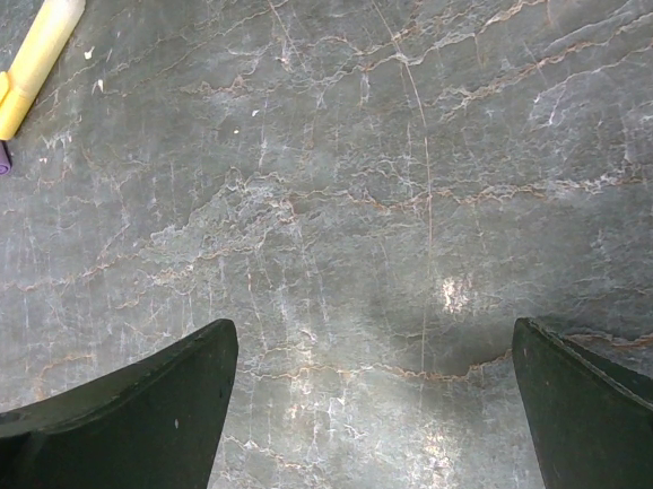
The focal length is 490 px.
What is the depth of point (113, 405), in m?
0.08
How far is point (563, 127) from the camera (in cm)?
14.9
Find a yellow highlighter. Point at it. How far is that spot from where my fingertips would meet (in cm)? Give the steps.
Where the fingertips would meet: at (374, 327), depth ≈ 15.0 cm
Yellow highlighter: at (17, 85), depth ≈ 31.0 cm
Forward = object depth - fingertip depth = 31.0 - 15.0 = 16.0 cm
Right of the fingertips ≈ -23.0 cm
Down from the fingertips ≈ -13.7 cm
Total distance = √(forward² + right² + down²) = √(16.0² + (-23.0)² + (-13.7)²) = 31.2 cm
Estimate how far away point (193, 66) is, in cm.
23.9
